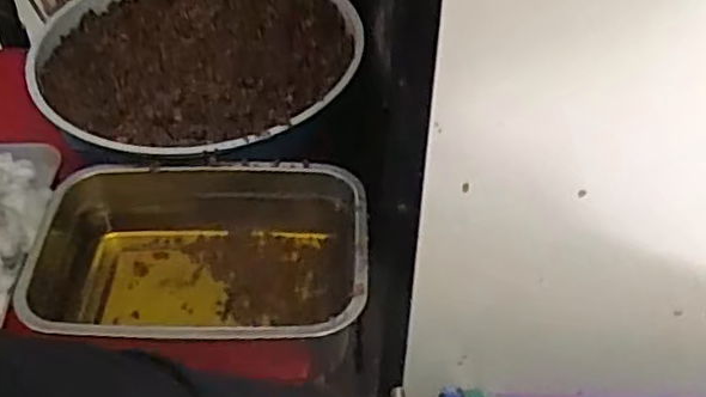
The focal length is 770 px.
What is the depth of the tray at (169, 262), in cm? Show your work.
Opposite edges: (30, 250), (369, 250)
Actual size ≈ 22.7 cm
Apparent size = 369 − 30 = 339 px
Distance from the camera = focal length × actual size ÷ apparent size = 770 × 22.7 ÷ 339 = 51.6 cm
